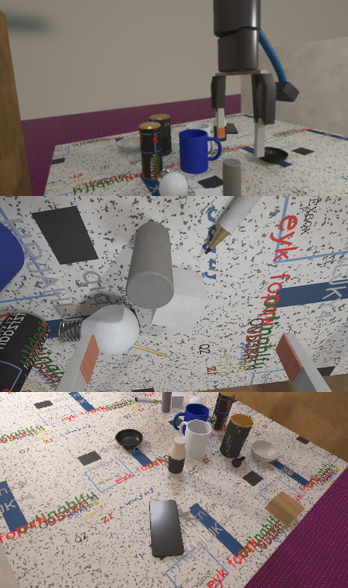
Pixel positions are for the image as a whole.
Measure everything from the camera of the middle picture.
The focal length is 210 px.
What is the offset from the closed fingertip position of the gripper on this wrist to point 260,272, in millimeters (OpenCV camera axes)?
(93, -52, 129)

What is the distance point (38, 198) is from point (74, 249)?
0.171 ft

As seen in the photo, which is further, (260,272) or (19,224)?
(260,272)

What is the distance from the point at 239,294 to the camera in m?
0.269

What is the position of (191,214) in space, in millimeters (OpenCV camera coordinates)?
(17, -75, 202)

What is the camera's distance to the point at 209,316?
0.958 feet

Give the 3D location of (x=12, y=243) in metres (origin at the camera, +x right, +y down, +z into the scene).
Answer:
(-0.152, -0.048, 0.202)

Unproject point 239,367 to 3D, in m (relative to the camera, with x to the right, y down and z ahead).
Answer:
(0.117, 0.131, 0.380)

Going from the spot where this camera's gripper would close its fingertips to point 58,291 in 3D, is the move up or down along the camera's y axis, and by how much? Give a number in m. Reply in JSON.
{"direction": "up", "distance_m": 0.029}

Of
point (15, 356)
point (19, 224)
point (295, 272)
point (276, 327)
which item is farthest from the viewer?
point (276, 327)

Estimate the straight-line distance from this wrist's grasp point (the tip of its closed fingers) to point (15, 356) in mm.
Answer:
210

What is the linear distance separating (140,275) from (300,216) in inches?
6.84

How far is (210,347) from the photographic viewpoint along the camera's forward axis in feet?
1.109

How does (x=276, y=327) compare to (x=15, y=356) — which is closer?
(x=15, y=356)

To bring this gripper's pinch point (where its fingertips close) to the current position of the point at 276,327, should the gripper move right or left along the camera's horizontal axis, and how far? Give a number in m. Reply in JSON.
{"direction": "right", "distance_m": 0.142}

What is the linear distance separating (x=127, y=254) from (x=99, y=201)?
0.057 metres

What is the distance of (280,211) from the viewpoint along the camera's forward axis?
0.204m

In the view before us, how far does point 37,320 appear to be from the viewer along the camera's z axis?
0.267 m

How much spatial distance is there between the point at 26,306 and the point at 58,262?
8.4cm

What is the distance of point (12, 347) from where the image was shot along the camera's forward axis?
0.754 ft

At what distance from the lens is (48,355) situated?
329mm

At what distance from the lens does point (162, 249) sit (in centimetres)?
16.8

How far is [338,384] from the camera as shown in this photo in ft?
1.613

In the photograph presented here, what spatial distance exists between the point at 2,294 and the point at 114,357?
172 millimetres

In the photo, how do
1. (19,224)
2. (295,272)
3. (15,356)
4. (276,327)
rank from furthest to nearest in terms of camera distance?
(276,327) > (295,272) > (15,356) > (19,224)

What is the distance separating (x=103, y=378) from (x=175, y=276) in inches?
10.26

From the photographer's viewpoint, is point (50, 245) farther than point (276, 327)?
No
